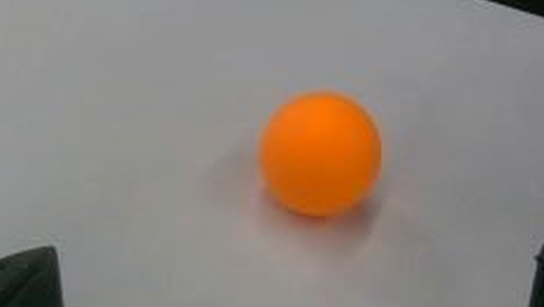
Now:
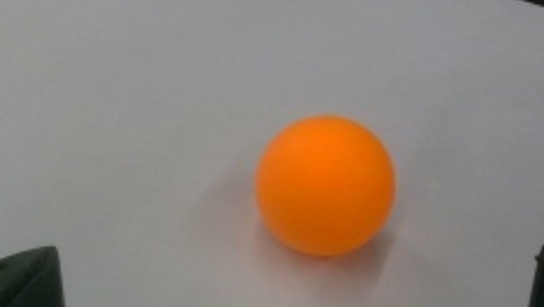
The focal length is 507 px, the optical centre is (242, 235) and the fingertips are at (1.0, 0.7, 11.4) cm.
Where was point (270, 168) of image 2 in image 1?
[273, 139]
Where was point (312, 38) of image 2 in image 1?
[309, 35]
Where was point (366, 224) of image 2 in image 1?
[356, 187]
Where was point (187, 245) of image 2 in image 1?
[197, 211]
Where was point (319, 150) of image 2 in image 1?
[315, 120]
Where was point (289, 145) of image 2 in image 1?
[289, 118]
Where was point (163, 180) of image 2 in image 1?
[174, 156]
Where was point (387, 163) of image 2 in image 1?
[375, 135]
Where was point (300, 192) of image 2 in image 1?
[298, 157]
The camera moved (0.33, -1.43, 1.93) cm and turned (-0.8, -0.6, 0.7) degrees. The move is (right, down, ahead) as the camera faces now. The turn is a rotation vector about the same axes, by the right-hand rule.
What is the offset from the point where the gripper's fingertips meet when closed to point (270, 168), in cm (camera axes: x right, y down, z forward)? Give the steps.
Match in image 1: (273, 139)
Lens distortion: small
Without the rotation = (273, 139) rotated by (0.8, 0.6, -0.7) degrees = (277, 131)
Disparity in y = 131 - 168 = -37 px
Pixels from centre = 131 - 235 = -104 px
Depth = (focal length * move down - pixels from centre * move ahead) / disparity = (507 * (-1.43) - (-104) * 1.93) / (-37) = (-725.01 - (-200.72)) / (-37) = -524.29 / (-37) = 14.2 cm
Right of the camera = (x - centre x) * depth / focal length = (270 - 242) * 14.2 / 507 = 0.8 cm
Down from the camera = (y - centre y) * depth / focal length = (168 - 235) * 14.2 / 507 = -1.9 cm
Offset = (right, down, depth) - fingertips = (0.8, -1.9, 14.2) - (1.0, 0.7, 11.4) = (-0.2, -2.6, 2.8) cm
Is that point where the fingertips would close? no
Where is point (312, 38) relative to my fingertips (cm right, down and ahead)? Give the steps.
Match in image 1: (309, 35)
Lens distortion: small, but the point shifts too little to triangulate reliably
Depth by eye ~ 24.8 cm
Right of the camera = (x - centre x) * depth / focal length = (312 - 242) * 24.8 / 507 = 3.4 cm
Down from the camera = (y - centre y) * depth / focal length = (38 - 235) * 24.8 / 507 = -9.6 cm
Offset = (right, down, depth) - fingertips = (3.4, -9.6, 24.8) - (1.0, 0.7, 11.4) = (2.4, -10.3, 13.4) cm
Is that point where the fingertips would close? no
